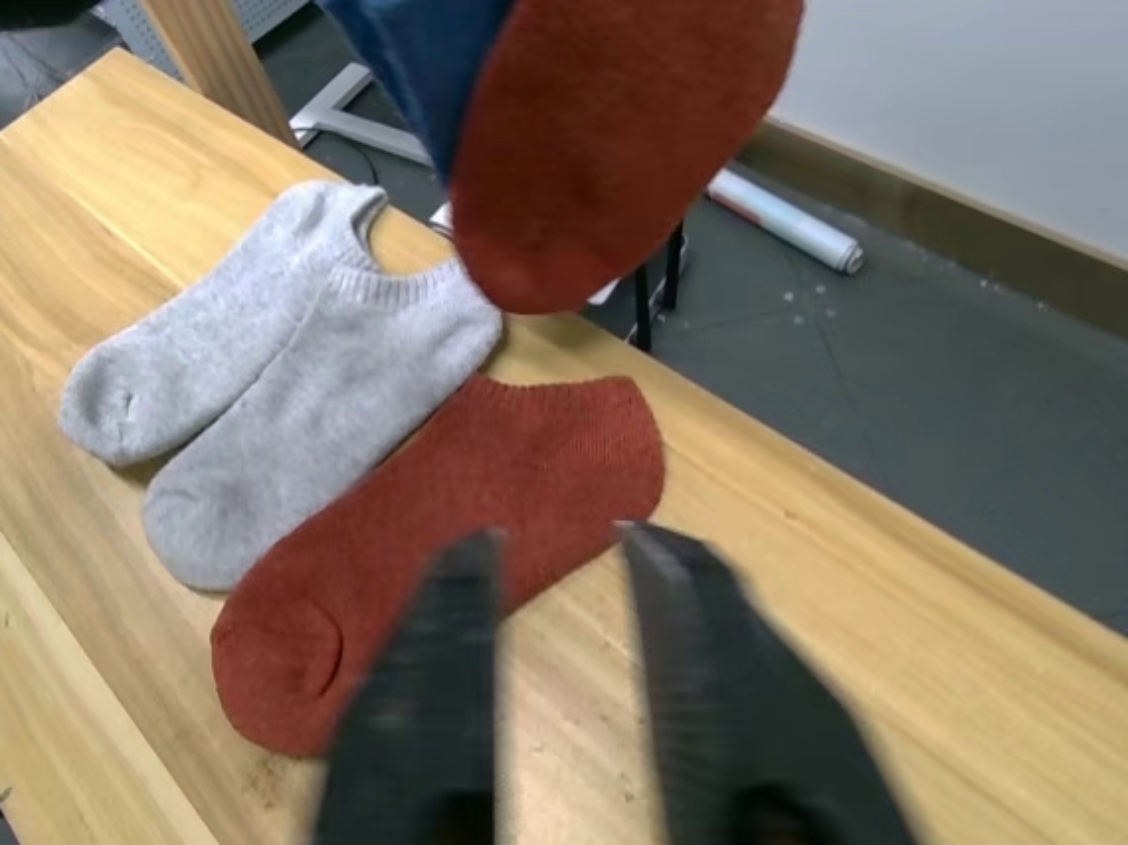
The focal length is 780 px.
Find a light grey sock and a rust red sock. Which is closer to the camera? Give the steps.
Light grey sock: pixel (149, 386), depth ≈ 35.3 cm
Rust red sock: pixel (545, 462), depth ≈ 31.2 cm
Depths: 31.2 < 35.3
Closer: rust red sock
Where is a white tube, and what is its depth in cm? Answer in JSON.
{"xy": [840, 252], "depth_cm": 106.4}
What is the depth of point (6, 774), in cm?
29.0
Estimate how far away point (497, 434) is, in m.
0.322
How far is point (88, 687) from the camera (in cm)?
30.7
